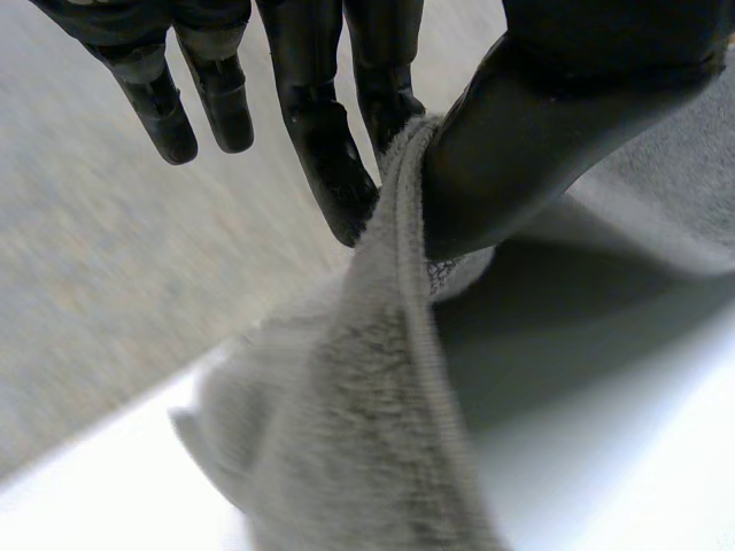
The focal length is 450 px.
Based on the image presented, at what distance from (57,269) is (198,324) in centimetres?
16.9

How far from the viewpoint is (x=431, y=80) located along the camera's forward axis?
2.422 ft

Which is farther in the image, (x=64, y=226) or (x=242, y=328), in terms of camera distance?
(x=242, y=328)

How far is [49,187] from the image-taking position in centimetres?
50.4

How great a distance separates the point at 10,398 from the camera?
0.50 meters

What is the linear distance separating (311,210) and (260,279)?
124 millimetres

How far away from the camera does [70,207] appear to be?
1.688 ft

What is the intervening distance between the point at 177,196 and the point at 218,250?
84mm

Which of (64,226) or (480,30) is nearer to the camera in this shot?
(64,226)

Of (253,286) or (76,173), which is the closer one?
(76,173)

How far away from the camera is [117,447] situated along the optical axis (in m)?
0.45

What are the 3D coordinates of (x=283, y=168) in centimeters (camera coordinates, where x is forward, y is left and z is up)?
(63.0, 11.9, 15.6)

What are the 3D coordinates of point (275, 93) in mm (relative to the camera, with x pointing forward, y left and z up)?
(618, 129, 256)

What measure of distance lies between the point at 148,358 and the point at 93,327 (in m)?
0.07

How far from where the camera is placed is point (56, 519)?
37.3 cm

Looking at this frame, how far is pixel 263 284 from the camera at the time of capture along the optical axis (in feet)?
2.05

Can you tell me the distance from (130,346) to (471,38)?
720 mm

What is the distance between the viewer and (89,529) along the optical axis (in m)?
0.34

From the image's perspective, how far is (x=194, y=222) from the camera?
579 mm

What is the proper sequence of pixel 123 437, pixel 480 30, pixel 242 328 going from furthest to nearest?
pixel 480 30 > pixel 242 328 > pixel 123 437

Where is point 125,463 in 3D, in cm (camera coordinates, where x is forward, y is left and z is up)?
(41.1, 22.4, -16.9)

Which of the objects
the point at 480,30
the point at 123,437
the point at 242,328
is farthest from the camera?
the point at 480,30

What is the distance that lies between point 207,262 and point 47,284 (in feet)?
0.58
